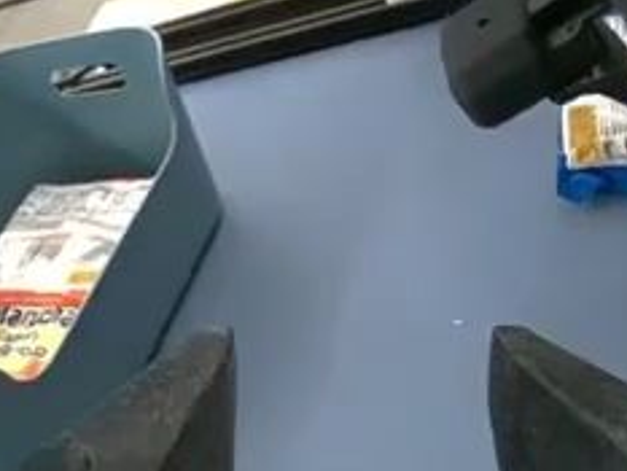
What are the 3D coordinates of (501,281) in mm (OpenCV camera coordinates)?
(91, 22, 428)

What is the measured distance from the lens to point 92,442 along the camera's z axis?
0.073 m

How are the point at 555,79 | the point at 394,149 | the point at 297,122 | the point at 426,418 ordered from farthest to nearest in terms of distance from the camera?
the point at 297,122, the point at 394,149, the point at 426,418, the point at 555,79

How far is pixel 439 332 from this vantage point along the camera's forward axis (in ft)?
1.378

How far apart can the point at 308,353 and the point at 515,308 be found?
0.105 metres

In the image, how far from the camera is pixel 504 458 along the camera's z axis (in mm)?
100

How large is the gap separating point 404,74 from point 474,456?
0.290 metres

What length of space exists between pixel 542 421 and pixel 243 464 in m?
0.339

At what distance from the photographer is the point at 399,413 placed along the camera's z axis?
0.398 metres

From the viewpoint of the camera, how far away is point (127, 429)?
0.246 feet

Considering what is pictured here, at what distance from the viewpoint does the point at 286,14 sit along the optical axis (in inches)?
26.85

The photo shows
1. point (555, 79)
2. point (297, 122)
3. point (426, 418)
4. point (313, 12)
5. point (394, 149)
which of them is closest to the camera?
point (555, 79)

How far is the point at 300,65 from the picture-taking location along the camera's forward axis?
2.087 ft

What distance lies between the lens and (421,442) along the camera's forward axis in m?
0.383

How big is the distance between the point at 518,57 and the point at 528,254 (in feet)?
0.437

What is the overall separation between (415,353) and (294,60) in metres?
0.299

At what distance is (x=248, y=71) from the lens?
0.661 m

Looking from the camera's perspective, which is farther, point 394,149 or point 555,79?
point 394,149

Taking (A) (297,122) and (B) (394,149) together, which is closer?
(B) (394,149)

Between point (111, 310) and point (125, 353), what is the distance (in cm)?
2.8

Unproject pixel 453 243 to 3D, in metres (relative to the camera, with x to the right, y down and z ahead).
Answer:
(0.072, 0.004, 0.458)

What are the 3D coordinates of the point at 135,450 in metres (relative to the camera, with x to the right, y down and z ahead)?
(-0.015, 0.018, 0.071)
